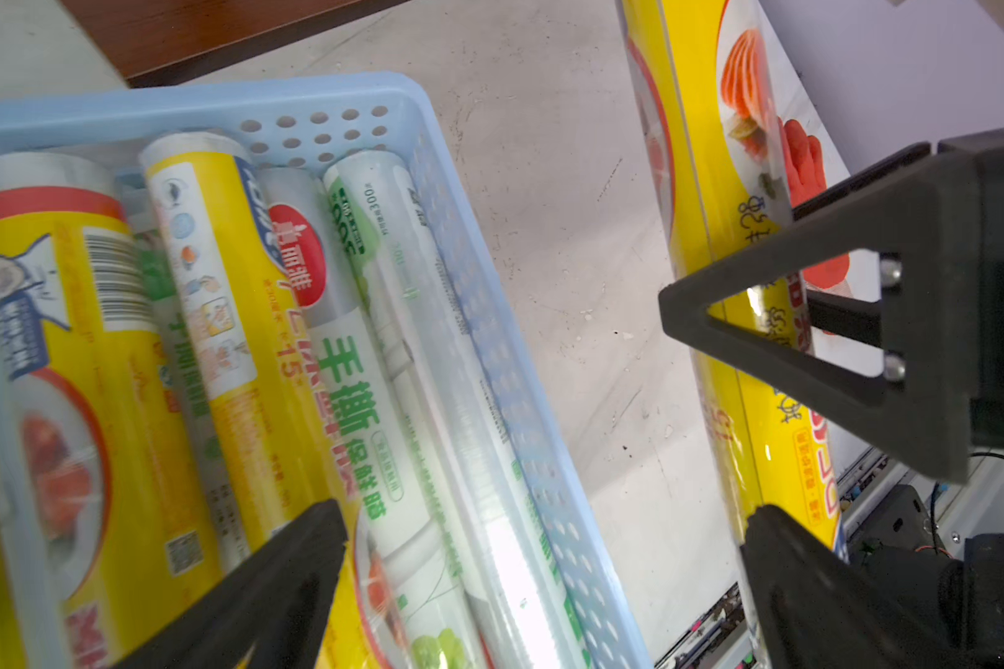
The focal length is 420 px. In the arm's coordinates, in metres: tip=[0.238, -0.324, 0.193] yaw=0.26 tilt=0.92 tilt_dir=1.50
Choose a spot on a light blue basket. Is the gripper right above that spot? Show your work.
Light blue basket: pixel (301, 122)
Spot straight below the gripper: (446, 497)
Error right in the image ≈ -0.093 m
Error up in the image ≈ 0.162 m
Image right, in the arm's axes = (cos(yaw), sin(yaw)) = (cos(0.26), sin(0.26)) = (0.966, 0.257)
Image up, in the arm's axes = (-sin(yaw), cos(yaw)) = (-0.257, 0.966)
Move = error right * image right + error up * image up = -0.093 * (0.966, 0.257) + 0.162 * (-0.257, 0.966) = (-0.131, 0.133) m
New position = tip + move = (0.238, -0.324) + (-0.131, 0.133) = (0.107, -0.191) m
Distance to move = sqrt((-0.131)^2 + 0.133^2) = 0.187 m
Lined up (within 0.02 m)? 0.187 >= 0.02, so no
